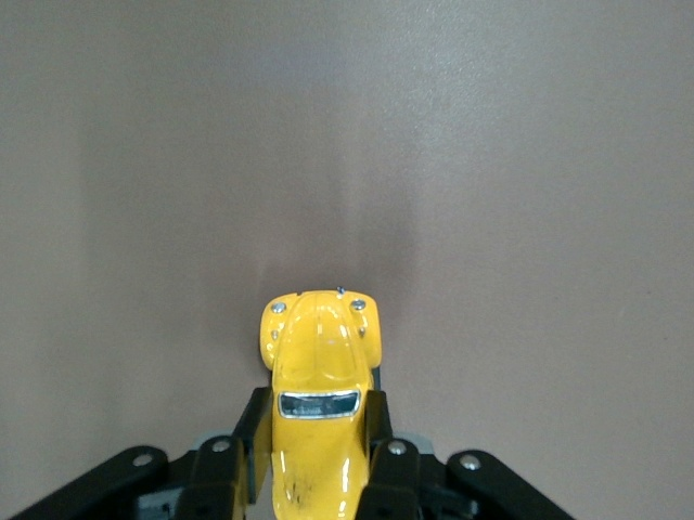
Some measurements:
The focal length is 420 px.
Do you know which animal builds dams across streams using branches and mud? Beavers build dams from branches and mud.
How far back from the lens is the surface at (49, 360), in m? approx. 0.177 metres
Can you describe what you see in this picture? A shiny yellow toy car sits between two black gripper fingers, above a plain grey surface.
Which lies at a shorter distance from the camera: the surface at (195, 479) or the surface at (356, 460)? the surface at (195, 479)
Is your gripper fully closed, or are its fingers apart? My gripper is partly open, with its fingers apart on either side of a yellow toy car.
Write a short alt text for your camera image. Yellow toy car between black robot gripper fingers against a plain grey surface.
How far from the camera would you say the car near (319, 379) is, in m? approx. 0.151 metres
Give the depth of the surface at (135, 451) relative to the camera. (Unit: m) approx. 0.112 metres
